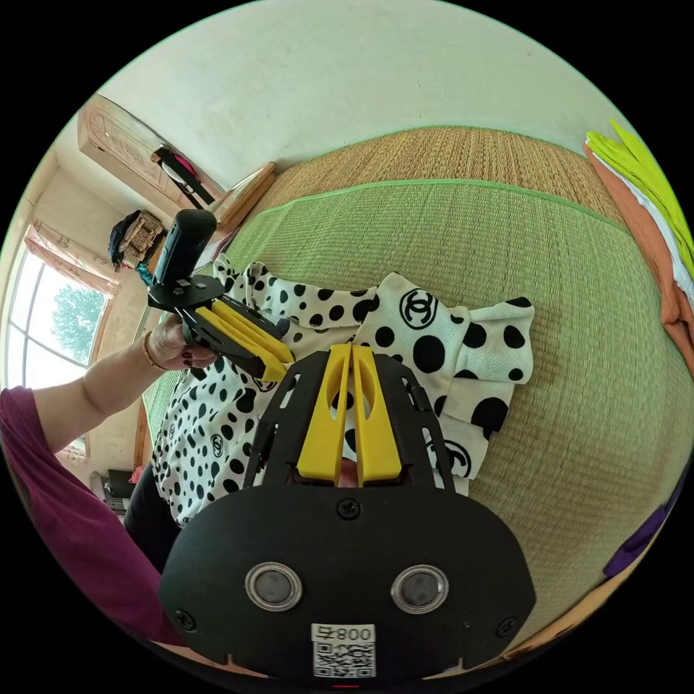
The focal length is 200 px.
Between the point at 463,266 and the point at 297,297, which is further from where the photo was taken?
the point at 297,297

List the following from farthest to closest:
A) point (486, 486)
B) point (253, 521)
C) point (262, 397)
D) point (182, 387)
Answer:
point (182, 387)
point (262, 397)
point (486, 486)
point (253, 521)

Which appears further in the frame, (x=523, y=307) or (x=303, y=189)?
(x=303, y=189)

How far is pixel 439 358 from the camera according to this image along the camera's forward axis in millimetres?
128

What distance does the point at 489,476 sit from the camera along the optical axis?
0.100 metres

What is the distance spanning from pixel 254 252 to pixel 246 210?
0.270m

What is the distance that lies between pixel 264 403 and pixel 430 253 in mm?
228

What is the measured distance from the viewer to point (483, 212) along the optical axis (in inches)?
6.25

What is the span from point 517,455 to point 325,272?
0.829 feet

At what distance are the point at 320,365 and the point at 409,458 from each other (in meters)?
0.060

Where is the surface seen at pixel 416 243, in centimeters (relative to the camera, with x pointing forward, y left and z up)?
(18.6, -6.9, 11.2)

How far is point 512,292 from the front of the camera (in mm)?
131

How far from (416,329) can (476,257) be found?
99mm

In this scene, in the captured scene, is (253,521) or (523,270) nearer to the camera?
(253,521)

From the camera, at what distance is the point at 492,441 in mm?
108

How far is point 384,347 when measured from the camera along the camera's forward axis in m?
0.152

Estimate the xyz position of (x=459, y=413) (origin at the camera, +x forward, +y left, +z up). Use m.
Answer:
(0.115, -0.071, -0.040)

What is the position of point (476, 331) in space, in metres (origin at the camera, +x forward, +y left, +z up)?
(0.116, -0.083, 0.013)

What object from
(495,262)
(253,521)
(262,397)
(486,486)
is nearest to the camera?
(253,521)

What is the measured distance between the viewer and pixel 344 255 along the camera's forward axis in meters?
0.224

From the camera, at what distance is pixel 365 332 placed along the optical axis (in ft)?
0.533

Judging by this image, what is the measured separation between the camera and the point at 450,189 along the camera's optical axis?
0.606 feet

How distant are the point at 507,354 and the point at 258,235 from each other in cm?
47.3
